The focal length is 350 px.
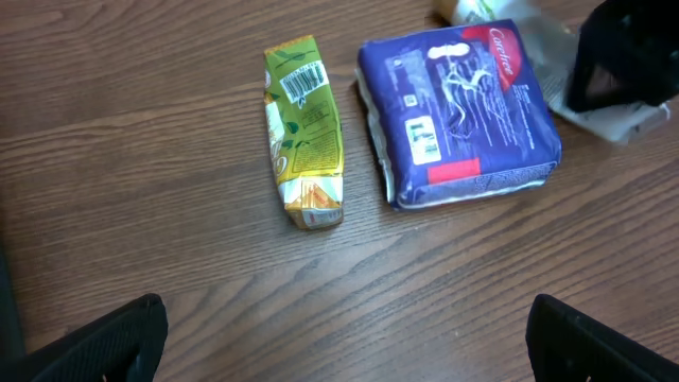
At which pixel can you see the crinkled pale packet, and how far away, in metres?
(622, 120), 0.276 metres

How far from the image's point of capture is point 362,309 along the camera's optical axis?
0.843ft

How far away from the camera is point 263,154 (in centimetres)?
28.8

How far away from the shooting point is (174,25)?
320 mm

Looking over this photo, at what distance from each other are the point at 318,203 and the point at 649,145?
0.311 meters

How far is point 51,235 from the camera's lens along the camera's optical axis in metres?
0.261

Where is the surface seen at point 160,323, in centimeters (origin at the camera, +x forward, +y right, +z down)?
(8.7, -4.6, 3.3)

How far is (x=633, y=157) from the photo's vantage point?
30.5 centimetres

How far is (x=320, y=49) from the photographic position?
321 mm

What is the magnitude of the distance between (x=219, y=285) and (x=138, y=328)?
18.9cm

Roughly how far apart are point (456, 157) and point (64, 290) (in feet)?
0.980

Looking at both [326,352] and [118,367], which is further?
[326,352]

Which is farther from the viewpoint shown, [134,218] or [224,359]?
[134,218]

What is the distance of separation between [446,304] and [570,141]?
18.6 cm

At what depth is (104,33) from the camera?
0.314 meters

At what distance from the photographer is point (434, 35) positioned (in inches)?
10.12

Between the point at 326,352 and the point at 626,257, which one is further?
the point at 626,257

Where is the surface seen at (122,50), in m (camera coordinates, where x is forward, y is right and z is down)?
(0.310, -0.198, -0.129)

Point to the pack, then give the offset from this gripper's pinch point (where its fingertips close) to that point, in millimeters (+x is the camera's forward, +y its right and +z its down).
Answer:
(457,106), offset (146, 83, -94)
